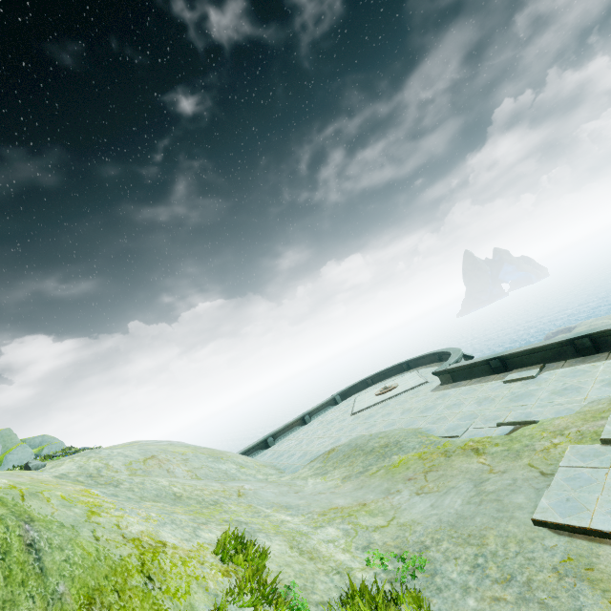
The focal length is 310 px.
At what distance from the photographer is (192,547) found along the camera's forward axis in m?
5.10

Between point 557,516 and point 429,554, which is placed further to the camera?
point 429,554

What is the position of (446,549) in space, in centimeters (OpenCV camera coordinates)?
(251, 434, 544)

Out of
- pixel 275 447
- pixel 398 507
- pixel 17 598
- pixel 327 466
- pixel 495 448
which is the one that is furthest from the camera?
pixel 275 447

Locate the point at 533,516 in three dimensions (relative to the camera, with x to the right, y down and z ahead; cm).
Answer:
(383, 356, 514)

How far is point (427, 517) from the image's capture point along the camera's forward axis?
652 centimetres

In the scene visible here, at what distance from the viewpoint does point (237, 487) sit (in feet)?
30.9

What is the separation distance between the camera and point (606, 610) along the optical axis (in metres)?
3.53

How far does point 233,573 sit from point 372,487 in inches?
201

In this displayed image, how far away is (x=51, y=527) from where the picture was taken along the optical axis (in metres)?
4.20

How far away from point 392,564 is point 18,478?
722cm

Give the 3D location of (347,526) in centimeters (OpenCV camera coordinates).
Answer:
(94, 498, 689)

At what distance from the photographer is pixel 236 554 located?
5.39 m

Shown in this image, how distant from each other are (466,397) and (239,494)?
36.1 feet

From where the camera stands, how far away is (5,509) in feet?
13.3

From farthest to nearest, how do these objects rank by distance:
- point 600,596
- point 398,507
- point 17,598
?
point 398,507 → point 600,596 → point 17,598

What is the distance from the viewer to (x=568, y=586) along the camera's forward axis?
396cm

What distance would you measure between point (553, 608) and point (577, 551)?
103 cm

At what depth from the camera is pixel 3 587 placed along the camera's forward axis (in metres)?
3.47

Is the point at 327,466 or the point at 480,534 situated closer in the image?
the point at 480,534

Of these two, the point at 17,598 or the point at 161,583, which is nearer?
the point at 17,598

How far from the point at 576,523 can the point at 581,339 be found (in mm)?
10801

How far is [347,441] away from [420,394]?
5960 millimetres
